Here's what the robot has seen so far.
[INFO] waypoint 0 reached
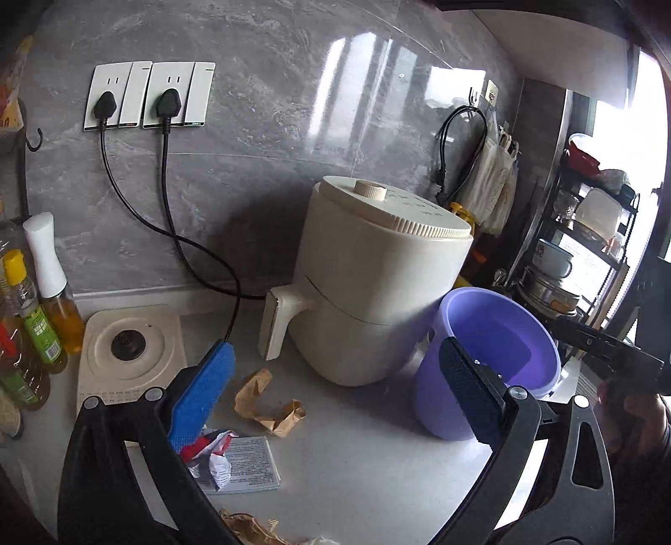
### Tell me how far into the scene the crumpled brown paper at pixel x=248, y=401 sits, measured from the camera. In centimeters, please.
27.9 cm.

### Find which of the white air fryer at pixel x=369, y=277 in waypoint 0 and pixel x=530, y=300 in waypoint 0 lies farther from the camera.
It would be pixel x=530, y=300 in waypoint 0.

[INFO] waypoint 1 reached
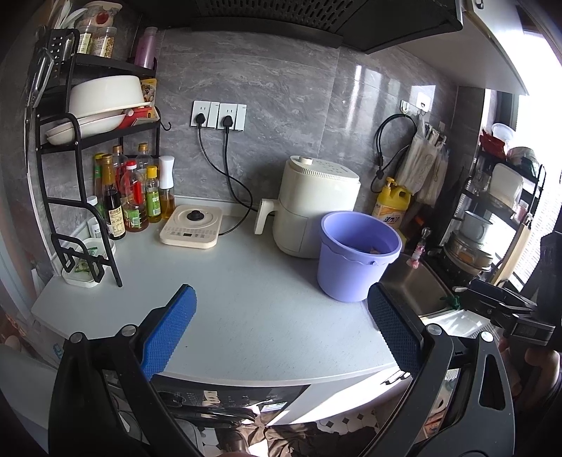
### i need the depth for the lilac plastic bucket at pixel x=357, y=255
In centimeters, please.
38.9 cm.

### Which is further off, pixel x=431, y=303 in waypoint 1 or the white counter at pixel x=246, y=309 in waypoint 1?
Pixel x=431, y=303 in waypoint 1 is more distant.

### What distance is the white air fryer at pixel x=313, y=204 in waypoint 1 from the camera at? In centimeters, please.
Looks like 53.3 cm.

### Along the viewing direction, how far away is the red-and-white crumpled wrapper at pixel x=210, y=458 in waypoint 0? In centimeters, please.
Around 15.7 cm.

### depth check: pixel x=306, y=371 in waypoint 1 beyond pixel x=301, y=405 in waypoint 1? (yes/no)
no

